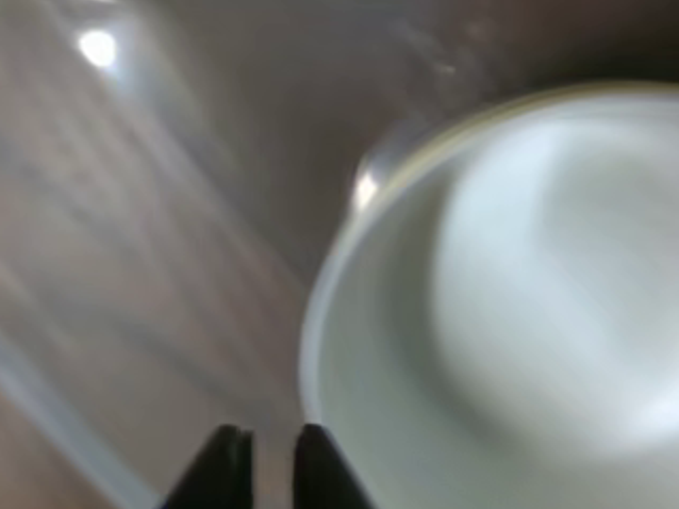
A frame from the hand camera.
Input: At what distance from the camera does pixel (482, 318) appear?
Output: Around 0.211 m.
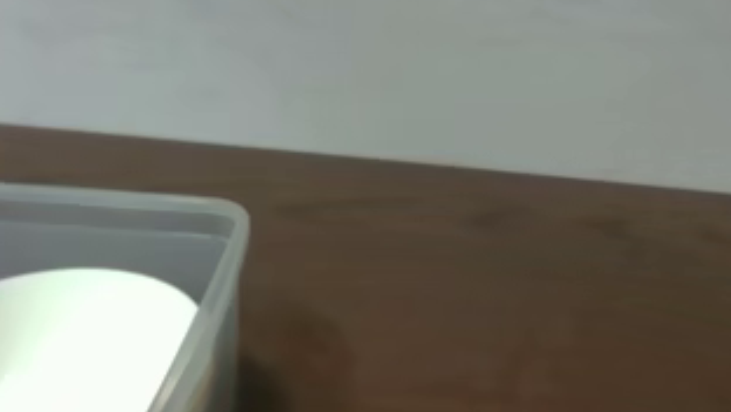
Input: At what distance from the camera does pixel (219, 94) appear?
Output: Around 0.622 m.
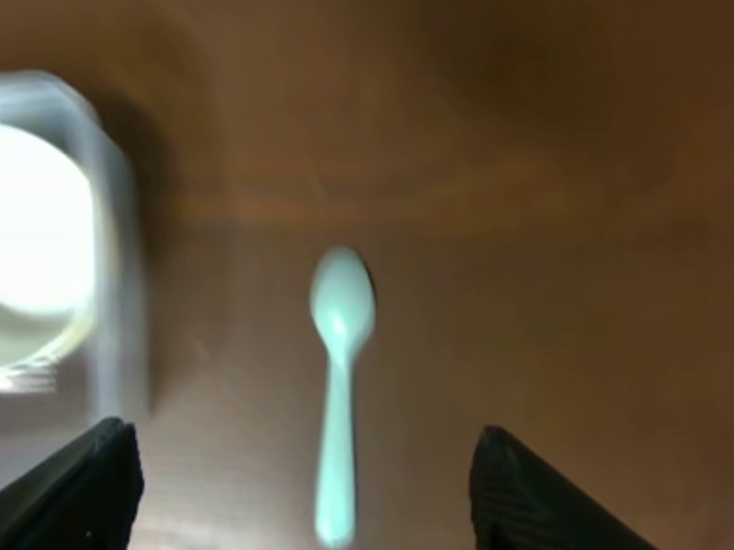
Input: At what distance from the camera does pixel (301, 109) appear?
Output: Around 0.347 m.
